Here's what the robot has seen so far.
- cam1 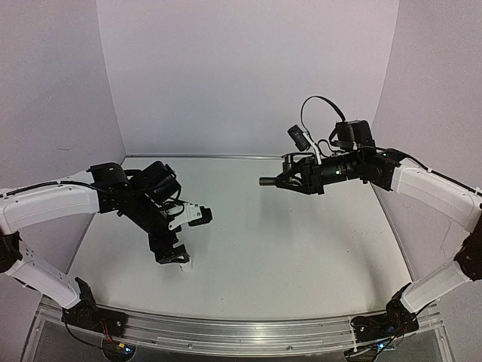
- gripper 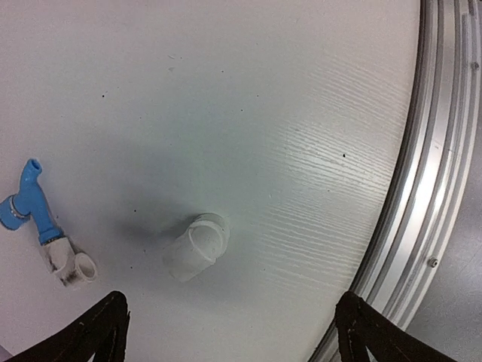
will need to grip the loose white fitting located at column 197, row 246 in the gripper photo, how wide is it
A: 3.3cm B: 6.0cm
A

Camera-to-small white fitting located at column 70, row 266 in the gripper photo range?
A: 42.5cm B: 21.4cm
B

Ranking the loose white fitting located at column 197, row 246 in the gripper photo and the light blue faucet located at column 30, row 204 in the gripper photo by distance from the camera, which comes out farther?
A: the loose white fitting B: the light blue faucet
B

